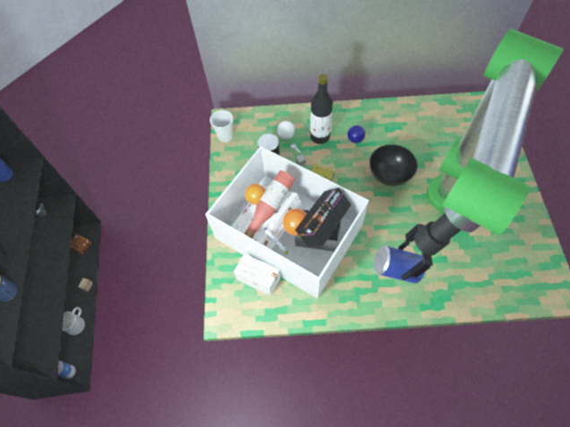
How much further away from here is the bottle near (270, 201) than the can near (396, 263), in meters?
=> 0.30m.
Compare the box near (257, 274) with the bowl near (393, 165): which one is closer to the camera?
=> The box.
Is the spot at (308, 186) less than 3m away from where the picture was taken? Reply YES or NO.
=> YES.
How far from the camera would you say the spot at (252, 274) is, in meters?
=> 1.34m.
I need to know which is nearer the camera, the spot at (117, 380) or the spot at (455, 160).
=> The spot at (455, 160).
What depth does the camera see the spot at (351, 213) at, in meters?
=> 1.45m.
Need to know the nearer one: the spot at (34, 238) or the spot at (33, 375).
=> The spot at (33, 375).
